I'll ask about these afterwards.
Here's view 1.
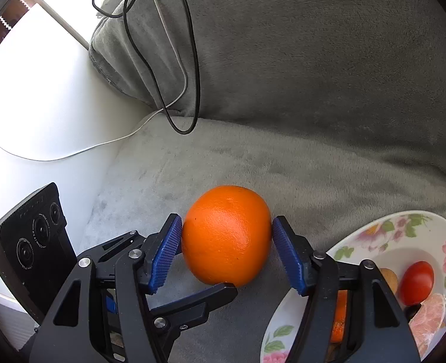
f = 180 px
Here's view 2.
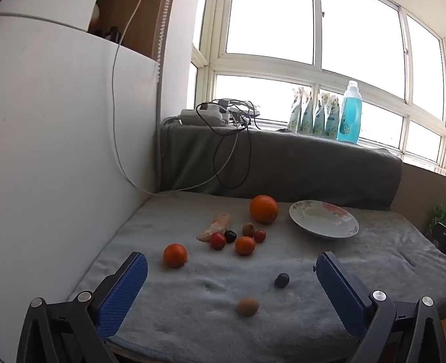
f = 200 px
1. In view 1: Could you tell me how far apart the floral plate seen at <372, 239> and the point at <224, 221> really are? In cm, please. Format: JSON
{"value_cm": 8.9}
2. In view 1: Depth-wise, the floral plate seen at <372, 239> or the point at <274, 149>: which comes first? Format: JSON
{"value": "floral plate seen at <372, 239>"}
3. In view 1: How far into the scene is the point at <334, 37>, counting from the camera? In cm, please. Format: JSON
{"value_cm": 6.8}
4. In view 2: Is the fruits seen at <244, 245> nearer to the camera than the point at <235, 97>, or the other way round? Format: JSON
{"value": "fruits seen at <244, 245>"}
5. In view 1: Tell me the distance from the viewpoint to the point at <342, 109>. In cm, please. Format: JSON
{"value_cm": 11.9}
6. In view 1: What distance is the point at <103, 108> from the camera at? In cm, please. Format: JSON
{"value_cm": 27.0}
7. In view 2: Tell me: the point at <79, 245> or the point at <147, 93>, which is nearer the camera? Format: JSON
{"value": "point at <79, 245>"}
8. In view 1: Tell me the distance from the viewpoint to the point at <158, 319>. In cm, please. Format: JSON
{"value_cm": 7.4}
